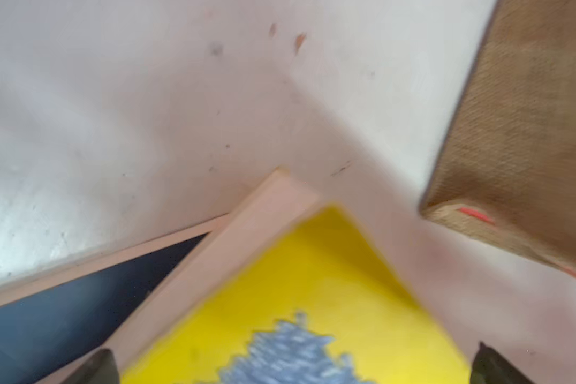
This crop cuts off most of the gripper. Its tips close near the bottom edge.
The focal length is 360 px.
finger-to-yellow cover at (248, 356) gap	2.1 centimeters
